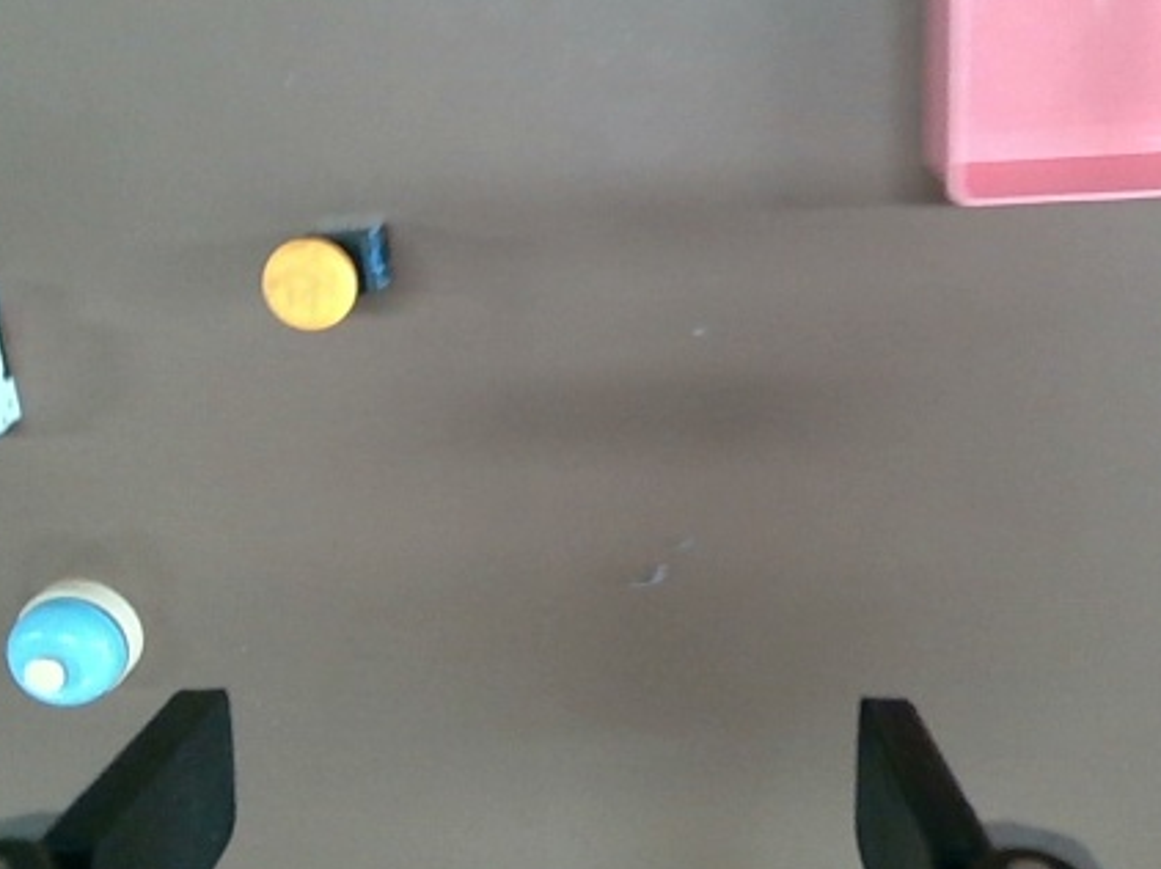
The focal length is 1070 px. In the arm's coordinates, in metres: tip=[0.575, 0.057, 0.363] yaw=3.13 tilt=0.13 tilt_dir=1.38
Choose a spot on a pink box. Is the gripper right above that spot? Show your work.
Pink box: at (1118, 59)
Where the gripper would land: (612, 279)
Offset right in the image ≈ 0.236 m
Offset up in the image ≈ 0.104 m
Image right, in the arm's axes = (cos(yaw), sin(yaw)) = (cos(3.13), sin(3.13)) = (-1.000, 0.012)
Image up, in the arm's axes = (-sin(yaw), cos(yaw)) = (-0.012, -1.000)
Move = offset right * image right + offset up * image up = 0.236 * (-1.000, 0.012) + 0.104 * (-0.012, -1.000) = (-0.237, -0.101) m
Goal = tip + move = (0.575, 0.057) + (-0.237, -0.101) = (0.338, -0.044) m
Distance to move = sqrt((-0.237)^2 + (-0.101)^2) = 0.258 m
Lined up (within 0.02 m)? 0.258 >= 0.02, so no
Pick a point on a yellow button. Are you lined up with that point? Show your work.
Yellow button: at (309, 270)
Where the gripper would land: (612, 279)
Offset right in the image ≈ -0.124 m
Offset up in the image ≈ 0.020 m
Image right, in the arm's axes = (cos(yaw), sin(yaw)) = (cos(3.13), sin(3.13)) = (-1.000, 0.012)
Image up, in the arm's axes = (-sin(yaw), cos(yaw)) = (-0.012, -1.000)
Move = offset right * image right + offset up * image up = -0.124 * (-1.000, 0.012) + 0.020 * (-0.012, -1.000) = (0.124, -0.021) m
Goal = tip + move = (0.575, 0.057) + (0.124, -0.021) = (0.699, 0.036) m
Distance to move = sqrt(0.124^2 + (-0.021)^2) = 0.126 m
Lined up (within 0.02 m)? 0.126 >= 0.02, so no
